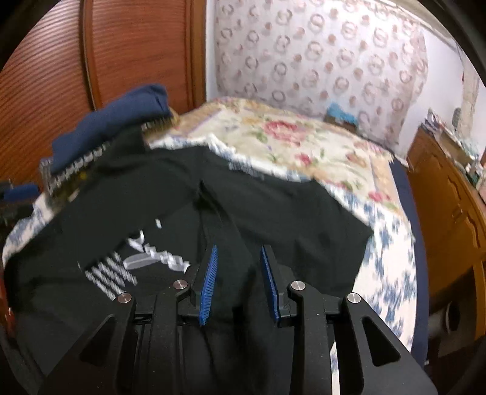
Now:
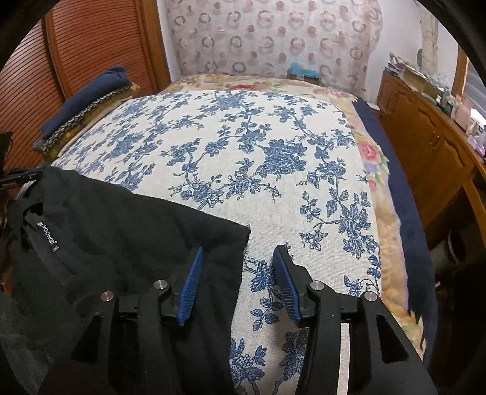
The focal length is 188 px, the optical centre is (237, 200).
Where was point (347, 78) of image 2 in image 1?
[383, 129]
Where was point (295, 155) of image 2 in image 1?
hidden
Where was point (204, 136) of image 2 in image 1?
hidden
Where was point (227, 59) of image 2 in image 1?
[267, 85]
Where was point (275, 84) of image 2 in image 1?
[316, 128]
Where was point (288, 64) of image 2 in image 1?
[328, 103]
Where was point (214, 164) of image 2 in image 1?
hidden
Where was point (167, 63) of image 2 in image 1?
[205, 75]
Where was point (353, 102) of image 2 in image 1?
[390, 163]
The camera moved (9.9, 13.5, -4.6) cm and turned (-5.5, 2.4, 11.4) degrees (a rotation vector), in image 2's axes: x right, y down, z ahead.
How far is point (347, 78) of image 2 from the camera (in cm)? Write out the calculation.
In image 1: (383, 129)
Lens distortion: too large to triangulate
Estimated depth ≈ 135.3 cm
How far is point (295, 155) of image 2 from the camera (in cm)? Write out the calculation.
In image 1: hidden, so can't triangulate
Estimated depth ≈ 19.0 cm
